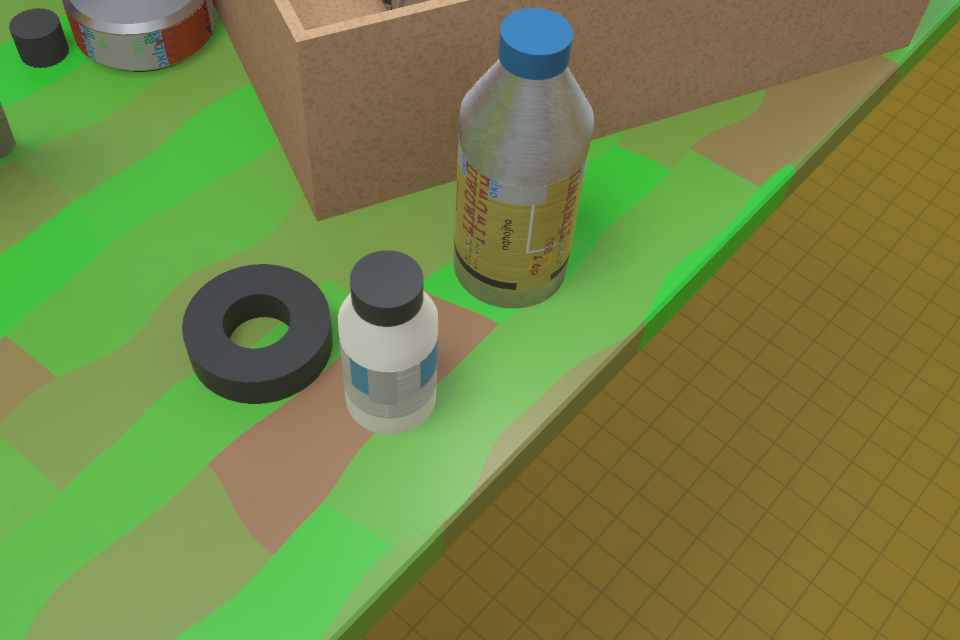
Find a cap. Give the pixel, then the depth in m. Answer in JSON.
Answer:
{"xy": [39, 38], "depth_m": 0.604}

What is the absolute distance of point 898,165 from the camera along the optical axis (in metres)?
1.759

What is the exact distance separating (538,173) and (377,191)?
0.136 metres

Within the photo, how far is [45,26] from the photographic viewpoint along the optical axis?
2.000 ft

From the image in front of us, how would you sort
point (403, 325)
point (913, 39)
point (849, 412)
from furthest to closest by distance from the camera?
point (849, 412)
point (913, 39)
point (403, 325)

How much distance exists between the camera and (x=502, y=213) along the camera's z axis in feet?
1.560

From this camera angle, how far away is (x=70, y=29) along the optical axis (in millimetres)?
641

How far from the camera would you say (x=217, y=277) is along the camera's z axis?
0.511 meters

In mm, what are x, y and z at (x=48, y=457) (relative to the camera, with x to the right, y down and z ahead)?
(-194, 62, 470)

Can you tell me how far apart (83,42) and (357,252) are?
0.220 m

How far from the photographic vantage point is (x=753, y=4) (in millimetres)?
575

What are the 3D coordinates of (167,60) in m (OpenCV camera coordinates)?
(-0.185, -0.153, 0.616)

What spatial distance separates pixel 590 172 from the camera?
1.941ft

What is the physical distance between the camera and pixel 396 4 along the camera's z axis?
614mm

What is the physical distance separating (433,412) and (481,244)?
0.083 metres

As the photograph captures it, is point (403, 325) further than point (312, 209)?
No

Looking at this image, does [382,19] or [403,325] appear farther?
[382,19]

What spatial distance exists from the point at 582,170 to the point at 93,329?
250 mm
